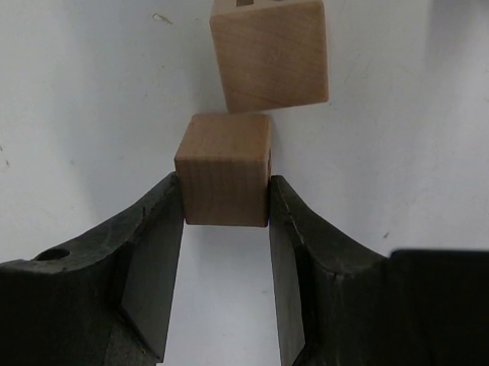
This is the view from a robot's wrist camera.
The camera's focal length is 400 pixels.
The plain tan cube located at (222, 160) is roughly 3.0 centimeters across.
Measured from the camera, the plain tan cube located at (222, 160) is 12.7 centimeters away.
